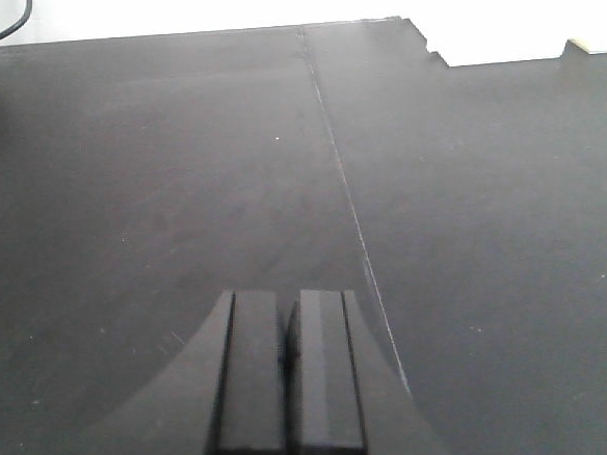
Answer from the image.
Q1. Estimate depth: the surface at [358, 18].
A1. That's 0.765 m.

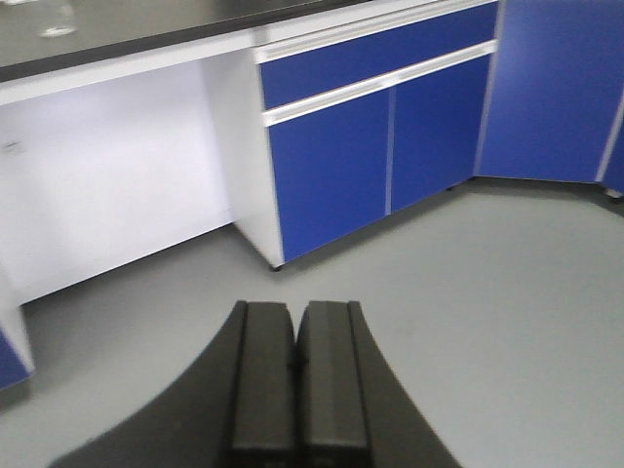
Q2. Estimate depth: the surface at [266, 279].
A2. That's 1.423 m.

